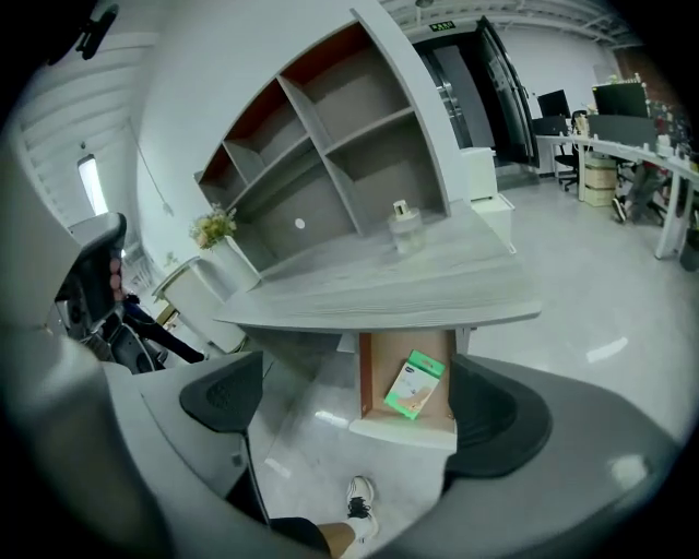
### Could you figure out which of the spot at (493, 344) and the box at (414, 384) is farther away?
the spot at (493, 344)

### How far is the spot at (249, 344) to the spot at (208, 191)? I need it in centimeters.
about 113 cm

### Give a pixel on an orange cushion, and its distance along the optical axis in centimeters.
orange cushion not visible

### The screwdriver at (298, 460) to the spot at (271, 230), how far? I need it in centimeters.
can't see any screwdriver

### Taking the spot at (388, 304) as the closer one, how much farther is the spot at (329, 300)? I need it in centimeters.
about 8 cm

